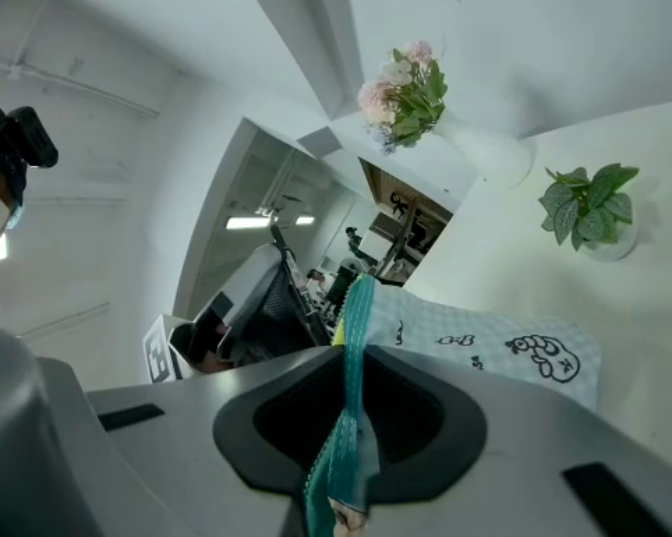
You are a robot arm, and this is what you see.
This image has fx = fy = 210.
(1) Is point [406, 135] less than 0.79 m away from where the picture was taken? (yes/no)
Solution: Yes.
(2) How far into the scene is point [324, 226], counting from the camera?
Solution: Estimated at 4.522 m.
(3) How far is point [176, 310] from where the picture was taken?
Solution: Looks like 1.763 m.
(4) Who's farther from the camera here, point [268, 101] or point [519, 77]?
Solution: I'd go with point [268, 101].
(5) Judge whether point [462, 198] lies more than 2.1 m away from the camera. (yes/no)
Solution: No.
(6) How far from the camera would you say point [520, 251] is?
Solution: 0.239 m from the camera.
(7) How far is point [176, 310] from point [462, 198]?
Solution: I get 2.422 m.
